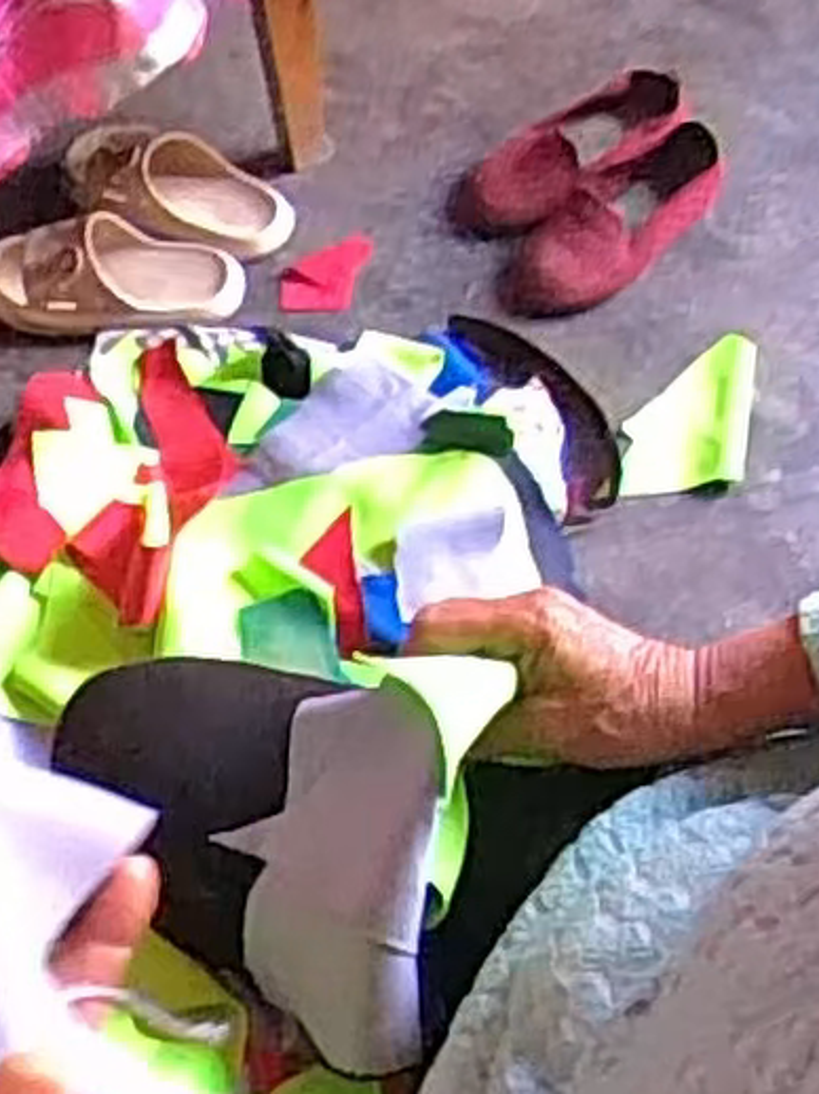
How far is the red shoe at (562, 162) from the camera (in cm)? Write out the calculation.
Opposite edges: (452, 225), (677, 77)
Physical size parallel to the image plane ≈ 23.9 cm
Size in pixels = √((677 − 452)² + (225 − 77)²) = 269 px
Focal length ≈ 1470 px
Distance from the camera = focal length × physical size / size in pixels = 1470 × 23.9 / 269 = 130.6 cm
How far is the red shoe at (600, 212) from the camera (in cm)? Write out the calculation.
Opposite edges: (508, 313), (715, 137)
Physical size parallel to the image plane ≈ 23.1 cm
Size in pixels = √((715 − 508)² + (313 − 137)²) = 272 px
Distance from the camera = focal length × physical size / size in pixels = 1470 × 23.1 / 272 = 124.8 cm
